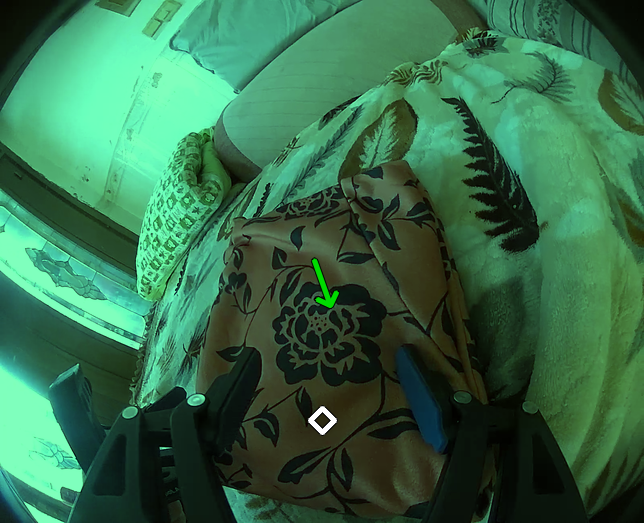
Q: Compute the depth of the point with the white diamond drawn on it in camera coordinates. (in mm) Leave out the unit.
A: 110
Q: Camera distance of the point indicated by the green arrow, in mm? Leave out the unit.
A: 145
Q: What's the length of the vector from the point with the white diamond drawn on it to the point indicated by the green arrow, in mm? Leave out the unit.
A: 65
